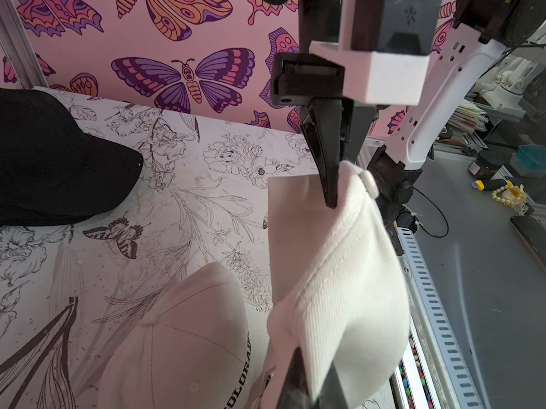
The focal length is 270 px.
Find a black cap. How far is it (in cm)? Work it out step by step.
Location: (28, 171)
Opposite edges: (42, 92), (42, 225)
Size in pixels = 225 − 92 = 133 px
Actual size ≈ 18.4 cm
Depth = focal length × actual size ÷ size in pixels = 270 × 18.4 ÷ 133 = 37.4 cm
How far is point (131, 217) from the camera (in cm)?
44.4
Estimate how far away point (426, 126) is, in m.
0.421
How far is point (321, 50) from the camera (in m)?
0.182
